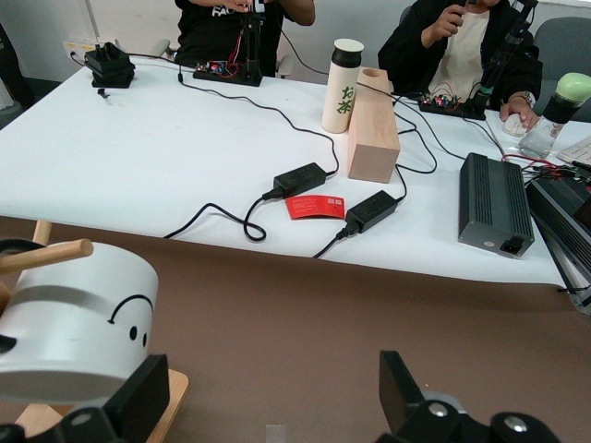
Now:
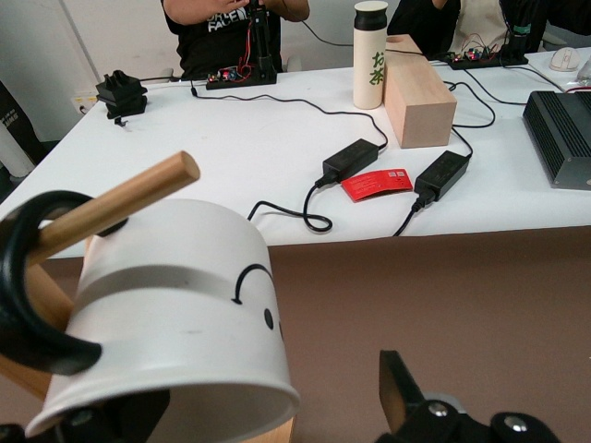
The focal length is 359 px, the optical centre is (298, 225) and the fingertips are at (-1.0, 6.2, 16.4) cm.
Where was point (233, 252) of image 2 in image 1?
[121, 285]
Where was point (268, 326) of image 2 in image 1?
[130, 338]
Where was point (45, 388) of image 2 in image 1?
out of view
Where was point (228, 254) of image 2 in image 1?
[117, 286]
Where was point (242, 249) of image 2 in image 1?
[129, 284]
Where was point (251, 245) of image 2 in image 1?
[138, 281]
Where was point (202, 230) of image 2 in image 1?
[103, 266]
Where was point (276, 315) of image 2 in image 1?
[144, 329]
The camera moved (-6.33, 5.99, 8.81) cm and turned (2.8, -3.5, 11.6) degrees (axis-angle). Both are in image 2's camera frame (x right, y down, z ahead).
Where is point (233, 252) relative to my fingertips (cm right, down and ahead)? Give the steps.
Same point in image 1: (121, 285)
Lens distortion: small
Without the rotation = (121, 285) rotated by (-2.8, 3.5, -11.6) degrees = (163, 333)
Disparity in y = 333 - 252 = 81 px
Pixels from centre = 333 - 225 = 108 px
Depth = (focal length · move down - pixels from centre · move ahead) / disparity = (359 · 5.99 - 108 · 8.81) / 81 = (2150.41 - 951.48) / 81 = 1198.93 / 81 = 14.8 cm
Right of the camera = (x - centre x) · depth / focal length = (233 - 298) · 14.8 / 359 = -2.7 cm
Down from the camera = (y - centre y) · depth / focal length = (252 - 225) · 14.8 / 359 = 1.1 cm
From the fingertips = (right, down, depth) - fingertips = (-2.7, 1.1, 14.8) - (-1.0, 6.2, 16.4) = (-1.7, -5.1, -1.6) cm
Between the fingers? no
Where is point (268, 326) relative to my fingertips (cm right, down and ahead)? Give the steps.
Same point in image 1: (130, 338)
Lens distortion: small
Without the rotation = (130, 338) rotated by (-2.8, 3.5, -11.6) degrees = (180, 384)
Disparity in x = 180 - 268 = -88 px
Pixels from centre = 180 - 298 = -118 px
Depth = (focal length · move right - pixels from centre · move ahead) / disparity = (359 · (-6.33) - (-118) · 8.81) / (-88) = (-2272.47 - (-1039.58)) / (-88) = -1232.89 / (-88) = 14.0 cm
Right of the camera = (x - centre x) · depth / focal length = (268 - 298) · 14.0 / 359 = -1.2 cm
Down from the camera = (y - centre y) · depth / focal length = (326 - 225) · 14.0 / 359 = 3.9 cm
From the fingertips = (right, down, depth) - fingertips = (-1.2, 3.9, 14.0) - (-1.0, 6.2, 16.4) = (-0.2, -2.3, -2.4) cm
Between the fingers? no
